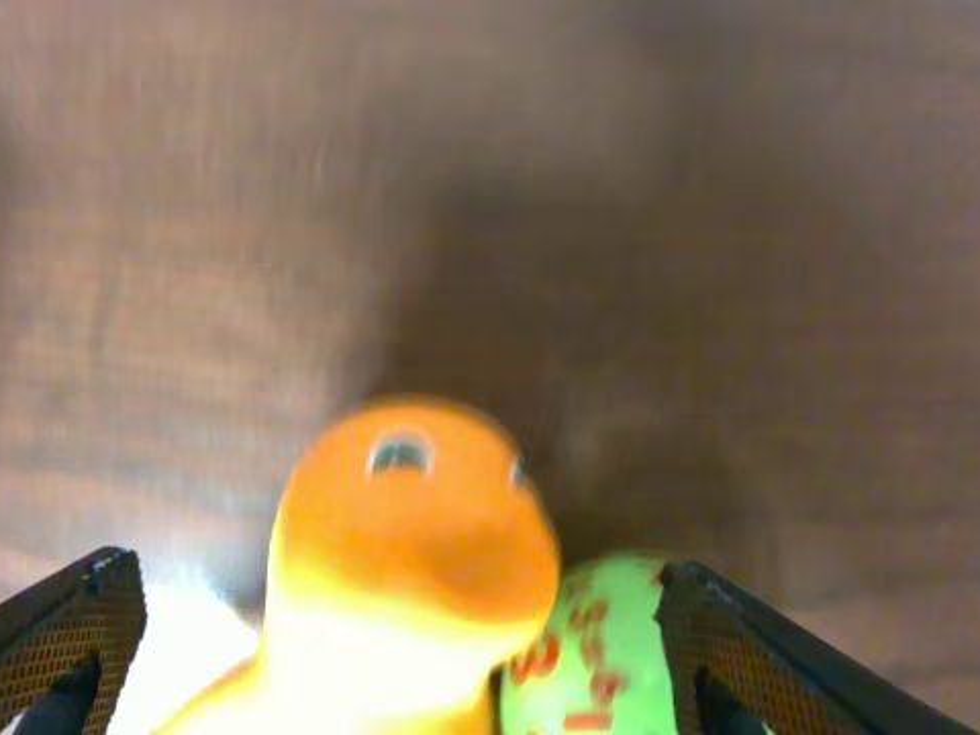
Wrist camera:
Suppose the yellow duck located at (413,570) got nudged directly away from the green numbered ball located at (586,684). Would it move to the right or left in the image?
Left.
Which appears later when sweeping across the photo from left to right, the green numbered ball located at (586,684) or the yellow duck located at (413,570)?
The green numbered ball.
